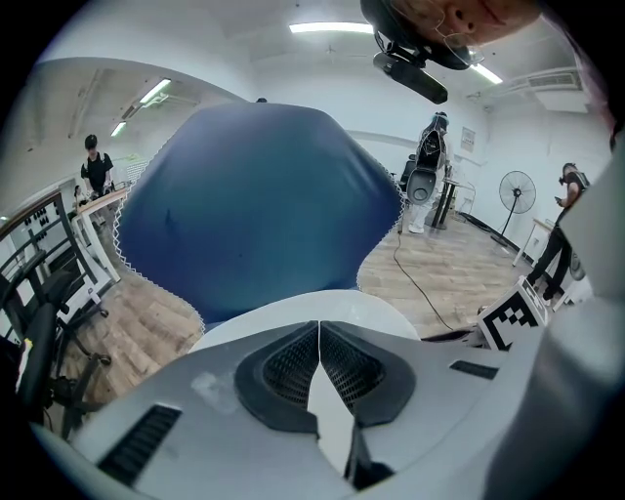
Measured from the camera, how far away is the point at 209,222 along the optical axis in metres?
0.171

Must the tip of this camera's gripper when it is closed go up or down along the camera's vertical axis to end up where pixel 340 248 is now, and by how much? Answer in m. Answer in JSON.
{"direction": "up", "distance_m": 0.056}

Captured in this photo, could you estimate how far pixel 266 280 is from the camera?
24.9cm

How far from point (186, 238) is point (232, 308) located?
0.151 m

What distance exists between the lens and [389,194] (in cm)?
24.7

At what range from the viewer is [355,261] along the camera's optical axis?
31.6 centimetres

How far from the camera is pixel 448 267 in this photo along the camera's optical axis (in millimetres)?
1078

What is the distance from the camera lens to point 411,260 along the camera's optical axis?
1.165 metres

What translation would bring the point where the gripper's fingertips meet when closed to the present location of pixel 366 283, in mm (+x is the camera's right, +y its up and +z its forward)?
(331, -171, 828)

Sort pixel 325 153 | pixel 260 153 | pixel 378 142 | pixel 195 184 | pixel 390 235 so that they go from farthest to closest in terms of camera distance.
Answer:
1. pixel 378 142
2. pixel 390 235
3. pixel 325 153
4. pixel 260 153
5. pixel 195 184

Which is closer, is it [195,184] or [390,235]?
[195,184]

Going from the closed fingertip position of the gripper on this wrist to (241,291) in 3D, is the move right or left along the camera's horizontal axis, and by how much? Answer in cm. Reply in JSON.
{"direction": "left", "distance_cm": 13.6}

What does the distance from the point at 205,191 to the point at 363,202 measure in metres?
0.252

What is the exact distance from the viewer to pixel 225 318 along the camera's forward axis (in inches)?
9.76

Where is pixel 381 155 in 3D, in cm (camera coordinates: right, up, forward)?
(142.7, 205.1, 273.7)

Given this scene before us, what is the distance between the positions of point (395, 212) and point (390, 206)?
0.64 inches

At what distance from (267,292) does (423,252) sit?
60.67 inches

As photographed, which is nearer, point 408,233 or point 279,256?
point 279,256

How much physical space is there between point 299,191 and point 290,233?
0.067m

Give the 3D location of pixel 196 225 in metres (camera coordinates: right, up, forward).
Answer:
(-0.156, 0.033, 0.163)

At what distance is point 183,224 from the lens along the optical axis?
0.152m

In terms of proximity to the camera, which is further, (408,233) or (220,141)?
(408,233)

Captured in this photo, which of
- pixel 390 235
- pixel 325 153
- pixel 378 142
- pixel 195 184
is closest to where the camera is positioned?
pixel 195 184

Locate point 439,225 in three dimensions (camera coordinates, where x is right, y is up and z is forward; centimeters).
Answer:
(201.7, 40.5, 196.7)

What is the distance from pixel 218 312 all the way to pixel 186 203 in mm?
199

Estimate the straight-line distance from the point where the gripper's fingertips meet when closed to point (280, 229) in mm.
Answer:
155

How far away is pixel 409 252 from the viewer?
127.0 centimetres
